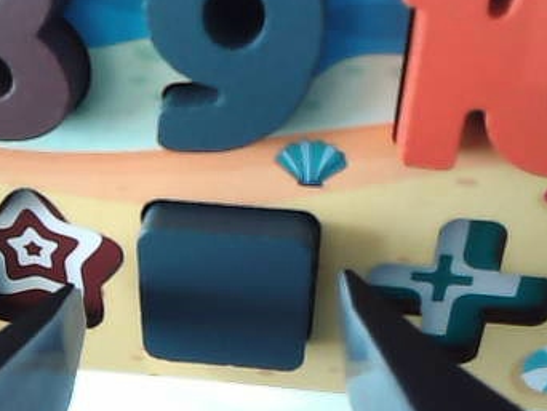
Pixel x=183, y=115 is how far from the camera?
117 mm
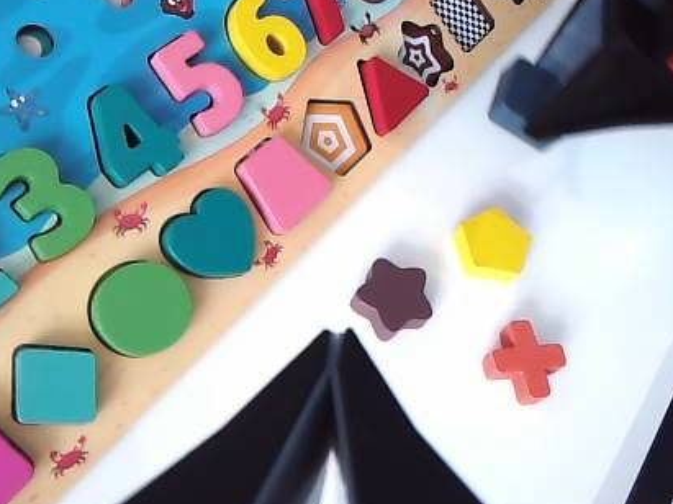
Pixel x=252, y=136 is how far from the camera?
323 mm
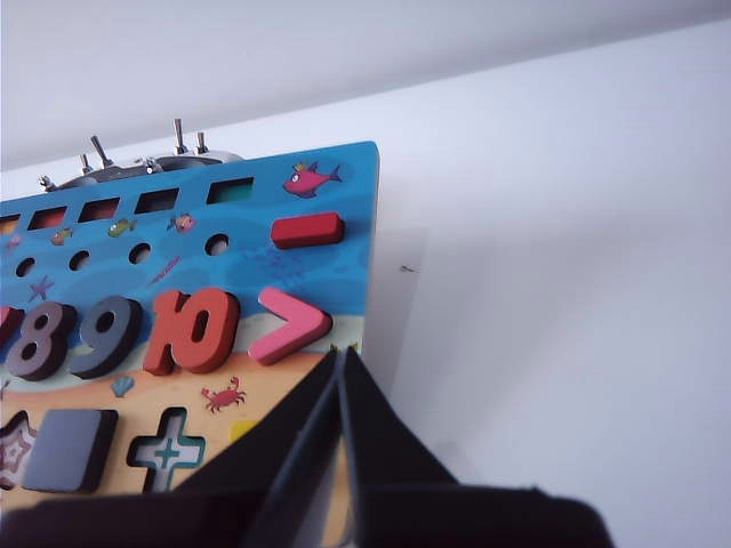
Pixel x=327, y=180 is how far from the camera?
256 mm
